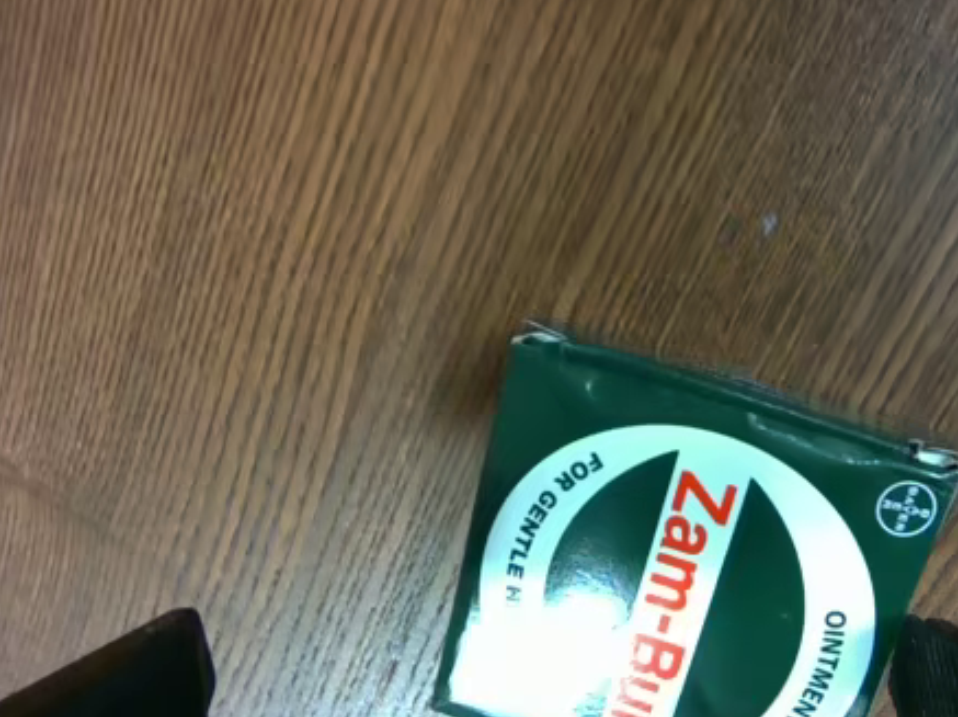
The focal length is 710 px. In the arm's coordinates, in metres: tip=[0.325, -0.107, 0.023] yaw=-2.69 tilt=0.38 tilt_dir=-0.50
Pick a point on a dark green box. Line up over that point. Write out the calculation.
Dark green box: pixel (704, 529)
Spot straight below the gripper: (582, 617)
Error right in the picture ≈ 0.017 m
Error up in the picture ≈ 0.015 m
Picture right, in the arm's axes = (cos(yaw), sin(yaw)) = (cos(-2.69), sin(-2.69)) = (-0.900, -0.436)
Picture up, in the arm's axes = (-sin(yaw), cos(yaw)) = (0.436, -0.900)
Move = error right × picture right + error up × picture up = 0.017 × (-0.900, -0.436) + 0.015 × (0.436, -0.900) = (-0.009, -0.021) m
New position = tip + move = (0.325, -0.107) + (-0.009, -0.021) = (0.316, -0.128) m
Length of the move = √((-0.009)² + (-0.021)²) = 0.023 m
Lined up before the move (within 0.02 m)? 0.023 ≥ 0.02, so no
